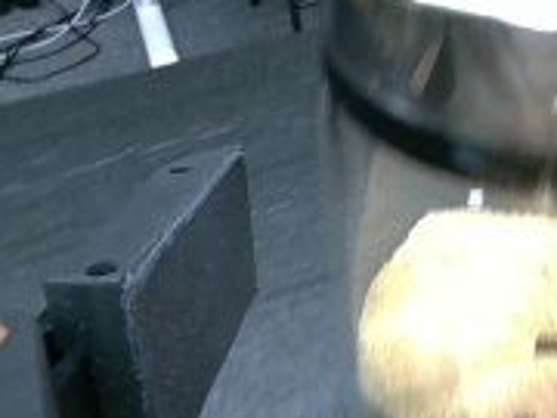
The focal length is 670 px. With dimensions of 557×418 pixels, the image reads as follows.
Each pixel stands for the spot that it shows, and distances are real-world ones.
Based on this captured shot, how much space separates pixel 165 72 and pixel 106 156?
0.055 meters

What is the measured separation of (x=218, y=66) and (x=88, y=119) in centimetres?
5.5

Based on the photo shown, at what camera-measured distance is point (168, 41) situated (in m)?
2.058

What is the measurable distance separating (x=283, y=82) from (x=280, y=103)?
0.014m

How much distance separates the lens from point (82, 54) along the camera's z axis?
7.013 ft

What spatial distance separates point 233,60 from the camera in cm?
29.3

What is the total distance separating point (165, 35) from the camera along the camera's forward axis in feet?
6.826

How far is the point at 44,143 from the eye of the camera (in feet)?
0.867

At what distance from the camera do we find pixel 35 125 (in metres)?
0.274

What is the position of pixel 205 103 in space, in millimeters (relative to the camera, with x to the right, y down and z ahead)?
(-27, -41, 273)

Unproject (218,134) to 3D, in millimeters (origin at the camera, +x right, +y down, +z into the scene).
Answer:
(-21, -28, 258)

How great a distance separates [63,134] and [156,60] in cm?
181.4

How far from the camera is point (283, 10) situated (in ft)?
7.072

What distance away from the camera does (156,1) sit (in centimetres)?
220.7

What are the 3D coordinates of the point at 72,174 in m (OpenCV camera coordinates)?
(-0.068, -0.012, 0.249)

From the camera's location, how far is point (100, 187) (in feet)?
0.797
